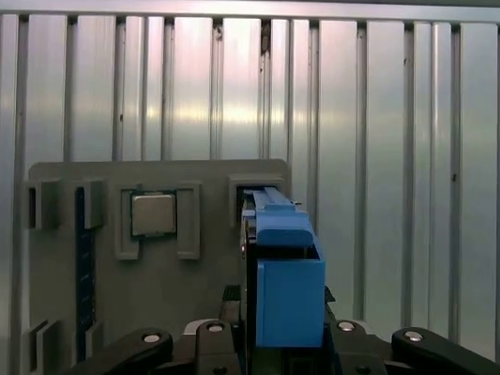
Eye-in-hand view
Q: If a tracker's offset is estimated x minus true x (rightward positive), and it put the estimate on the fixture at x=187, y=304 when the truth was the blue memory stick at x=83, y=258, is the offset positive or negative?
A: Positive.
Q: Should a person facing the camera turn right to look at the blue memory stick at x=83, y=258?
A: Yes.
